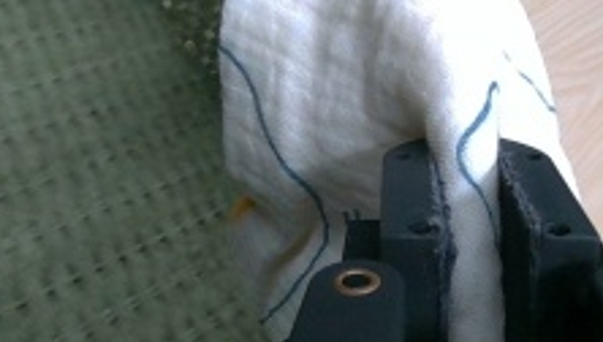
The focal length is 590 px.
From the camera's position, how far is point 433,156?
0.313ft

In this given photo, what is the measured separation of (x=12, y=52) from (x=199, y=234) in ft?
0.438

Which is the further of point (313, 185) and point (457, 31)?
point (313, 185)

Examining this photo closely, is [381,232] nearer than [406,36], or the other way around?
[381,232]

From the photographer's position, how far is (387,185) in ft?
0.288

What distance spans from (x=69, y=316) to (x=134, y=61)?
14.0cm

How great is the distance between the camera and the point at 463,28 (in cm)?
9.7

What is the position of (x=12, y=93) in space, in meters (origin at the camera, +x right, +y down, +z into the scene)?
(-0.137, -0.038, 0.314)

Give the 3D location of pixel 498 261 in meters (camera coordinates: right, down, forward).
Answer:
(0.030, 0.014, 0.088)

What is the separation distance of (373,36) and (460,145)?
27 millimetres

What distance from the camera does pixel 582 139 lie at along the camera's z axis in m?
0.428

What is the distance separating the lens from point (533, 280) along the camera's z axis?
0.238 feet

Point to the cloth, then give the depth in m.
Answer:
(378, 85), 0.108 m

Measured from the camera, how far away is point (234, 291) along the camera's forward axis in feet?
0.958

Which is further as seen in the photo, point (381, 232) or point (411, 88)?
point (411, 88)

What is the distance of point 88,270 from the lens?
0.924 feet

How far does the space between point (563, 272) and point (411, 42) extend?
0.047 meters

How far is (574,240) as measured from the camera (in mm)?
70
